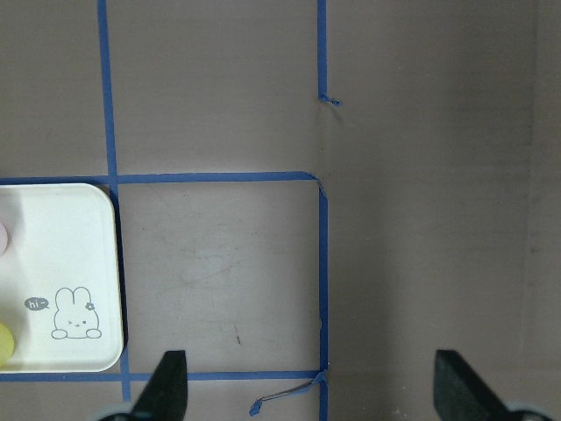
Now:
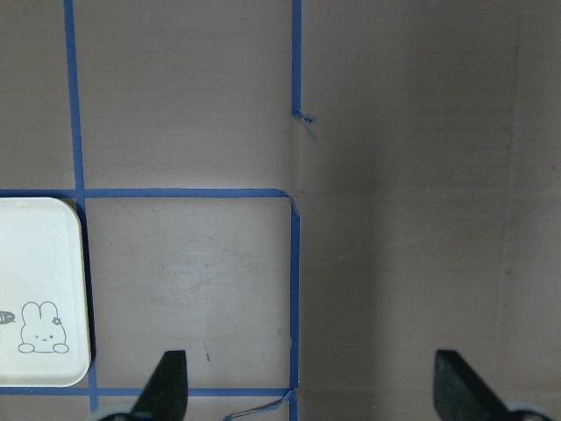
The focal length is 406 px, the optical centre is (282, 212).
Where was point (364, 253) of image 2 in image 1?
[391, 233]
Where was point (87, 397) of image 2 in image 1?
[119, 383]
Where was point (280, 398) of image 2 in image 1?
[310, 380]
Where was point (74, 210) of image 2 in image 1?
[108, 195]
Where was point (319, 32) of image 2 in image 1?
[344, 18]
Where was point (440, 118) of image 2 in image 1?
[463, 99]
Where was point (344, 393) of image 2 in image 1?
[374, 374]
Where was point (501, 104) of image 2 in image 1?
[522, 85]
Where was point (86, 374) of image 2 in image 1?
[118, 360]
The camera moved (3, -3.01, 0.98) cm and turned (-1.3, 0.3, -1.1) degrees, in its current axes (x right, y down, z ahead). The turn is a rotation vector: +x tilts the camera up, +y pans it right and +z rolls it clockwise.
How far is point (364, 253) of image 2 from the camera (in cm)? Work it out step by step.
Match in image 1: (391, 233)
Lens distortion: small
Without the rotation = (391, 233) rotated by (1.3, -0.3, 1.1) degrees = (388, 226)
Shift in y = 226 - 253 = -27 px
Pixels from centre = 226 - 212 = 14 px
Depth = (focal length * move down - pixels from centre * move ahead) / shift = (406 * (-3.01) - 14 * 0.98) / (-27) = (-1222.06 - 13.72) / (-27) = -1235.78 / (-27) = 45.8 cm
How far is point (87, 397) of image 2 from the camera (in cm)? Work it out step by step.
Match in image 1: (119, 383)
Lens distortion: small
Without the rotation = (119, 383) rotated by (1.3, -0.3, 1.1) degrees = (115, 369)
Shift in x = 115 - 87 = 28 px
Pixels from centre = 115 - 282 = -167 px
Depth = (focal length * move right - pixels from centre * move ahead) / shift = (406 * 3 - (-167) * 0.98) / 28 = (1218 - (-163.66)) / 28 = 1381.66 / 28 = 49.3 cm
